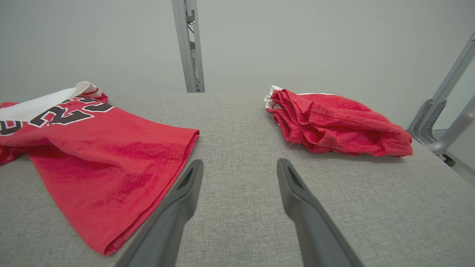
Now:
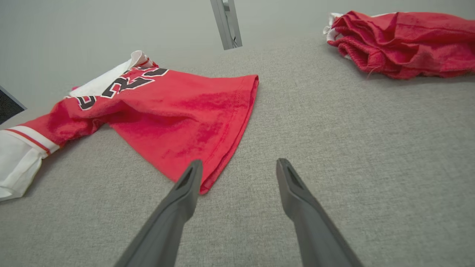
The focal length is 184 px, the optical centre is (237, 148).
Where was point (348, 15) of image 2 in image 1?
[281, 91]
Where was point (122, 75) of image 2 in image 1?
[60, 104]
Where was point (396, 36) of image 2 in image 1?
[310, 120]
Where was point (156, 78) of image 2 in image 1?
[97, 114]
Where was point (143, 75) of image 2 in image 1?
[83, 109]
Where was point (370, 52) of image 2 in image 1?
[292, 128]
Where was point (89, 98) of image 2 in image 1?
[14, 123]
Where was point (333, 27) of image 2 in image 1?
[271, 98]
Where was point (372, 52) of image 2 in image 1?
[294, 128]
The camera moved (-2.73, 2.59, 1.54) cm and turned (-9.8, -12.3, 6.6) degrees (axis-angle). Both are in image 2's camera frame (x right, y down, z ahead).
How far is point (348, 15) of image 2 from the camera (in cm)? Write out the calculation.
Match in image 1: (281, 91)
Lens distortion: too large to triangulate
Depth ~ 21.0 cm
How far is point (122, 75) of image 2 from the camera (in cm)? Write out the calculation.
Match in image 1: (60, 104)
Lens distortion: too large to triangulate
Depth ~ 25.7 cm
